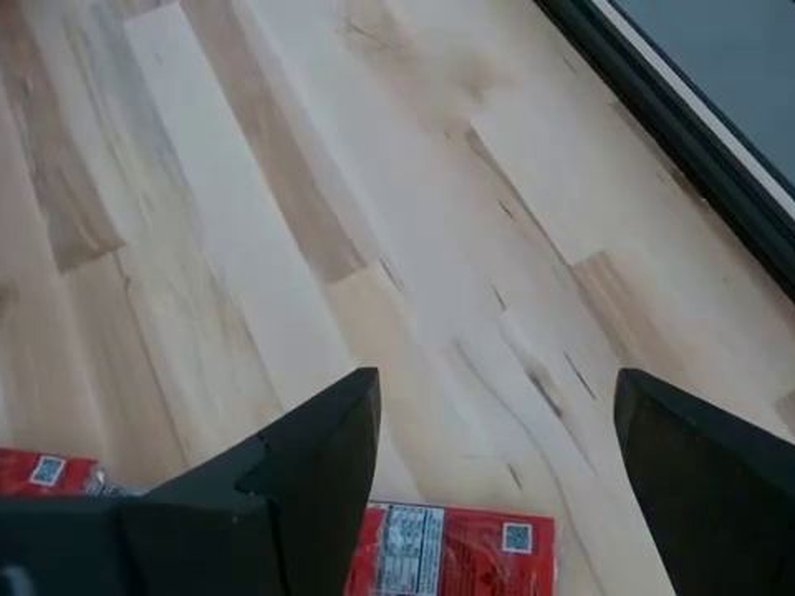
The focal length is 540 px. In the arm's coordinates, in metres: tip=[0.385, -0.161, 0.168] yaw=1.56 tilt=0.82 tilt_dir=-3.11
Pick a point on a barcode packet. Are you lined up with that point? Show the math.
Barcode packet: pixel (434, 552)
Spot straight below the gripper: (482, 492)
Offset right in the picture ≈ -0.023 m
Offset up in the picture ≈ -0.026 m
Picture right, in the arm's axes = (cos(yaw), sin(yaw)) = (cos(1.56), sin(1.56)) = (0.011, 1.000)
Picture up, in the arm's axes = (-sin(yaw), cos(yaw)) = (-1.000, 0.011)
Move = offset right × picture right + offset up × picture up = -0.023 × (0.011, 1.000) + (-0.026) × (-1.000, 0.011) = (0.026, -0.023) m
New position = tip + move = (0.385, -0.161) + (0.026, -0.023) = (0.411, -0.184) m
Length of the move = √(0.026² + (-0.023)²) = 0.035 m
Lined up (within 0.02 m)? 0.035 ≥ 0.02, so no
